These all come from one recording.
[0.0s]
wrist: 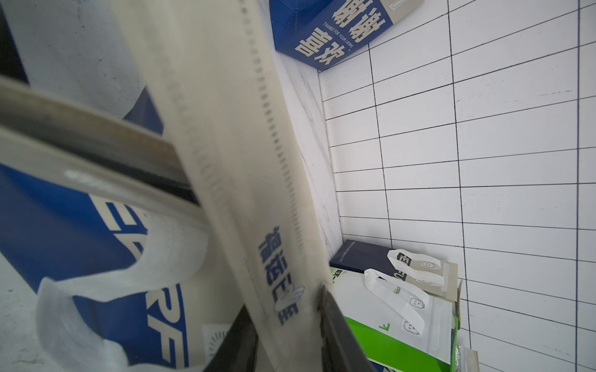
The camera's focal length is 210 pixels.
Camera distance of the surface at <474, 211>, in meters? 0.462 m.
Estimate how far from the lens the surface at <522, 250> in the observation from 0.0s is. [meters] Maybe 0.426 m.
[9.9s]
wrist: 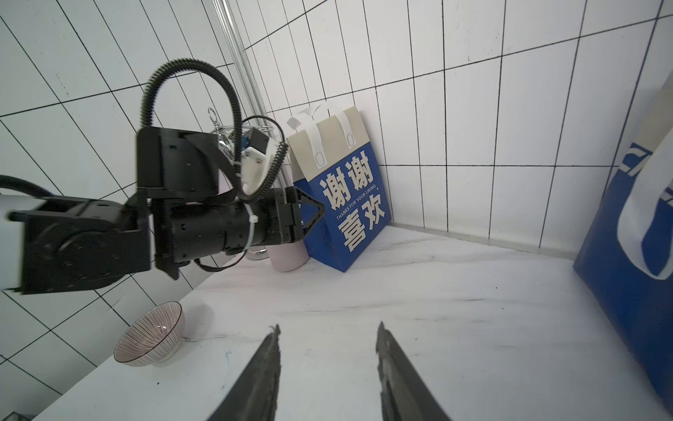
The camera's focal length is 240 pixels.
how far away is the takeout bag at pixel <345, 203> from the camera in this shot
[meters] Around 0.475 m.
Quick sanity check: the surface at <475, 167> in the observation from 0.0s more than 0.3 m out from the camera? yes
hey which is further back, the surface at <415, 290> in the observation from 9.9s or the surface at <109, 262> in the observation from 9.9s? That would be the surface at <415, 290> in the observation from 9.9s.
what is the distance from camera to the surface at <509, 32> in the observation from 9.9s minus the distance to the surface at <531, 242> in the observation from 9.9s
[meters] Around -0.111 m, I think.
